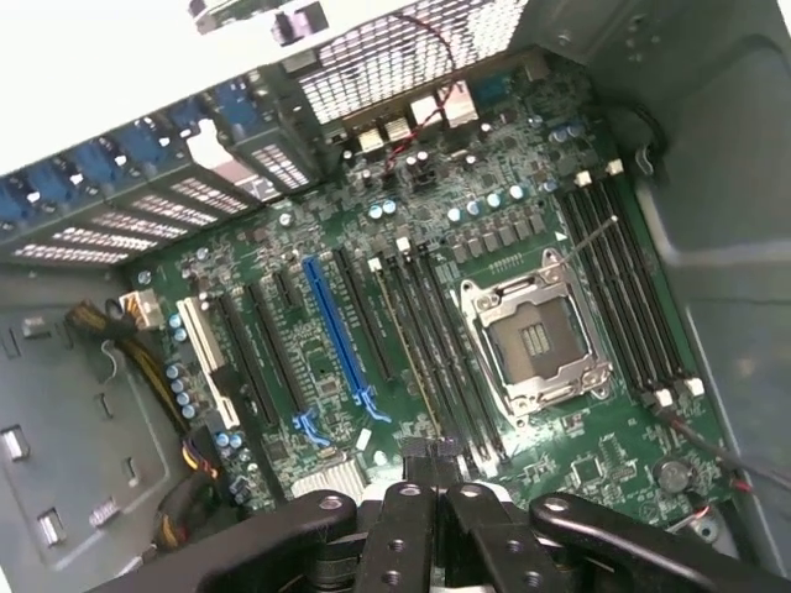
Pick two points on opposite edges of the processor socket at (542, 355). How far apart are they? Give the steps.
Actual size: about 8.3 cm
Edge pixels: (513, 280), (560, 402)
Apparent size = sqrt((560 - 513)^2 + (402 - 280)^2) = 131 px
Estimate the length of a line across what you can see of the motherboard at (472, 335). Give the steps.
Actual size: about 30.7 cm
Edge pixels: (214, 435), (657, 265)
Apparent size = sqrt((657 - 214)^2 + (435 - 265)^2) = 474 px
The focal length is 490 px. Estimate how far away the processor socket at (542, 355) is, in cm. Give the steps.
Depth = focal length * actual size / apparent size = 490 * 8.3 / 131 = 31.0 cm
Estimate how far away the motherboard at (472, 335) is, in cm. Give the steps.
Depth = focal length * actual size / apparent size = 490 * 30.7 / 474 = 31.7 cm
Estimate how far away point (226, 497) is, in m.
0.306
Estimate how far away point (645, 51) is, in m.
0.247
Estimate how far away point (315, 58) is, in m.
0.178
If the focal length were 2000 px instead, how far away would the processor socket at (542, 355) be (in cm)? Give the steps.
Depth = focal length * actual size / apparent size = 2000 * 8.3 / 131 = 126.7 cm
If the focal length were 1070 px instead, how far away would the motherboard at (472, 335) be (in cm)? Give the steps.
Depth = focal length * actual size / apparent size = 1070 * 30.7 / 474 = 69.3 cm
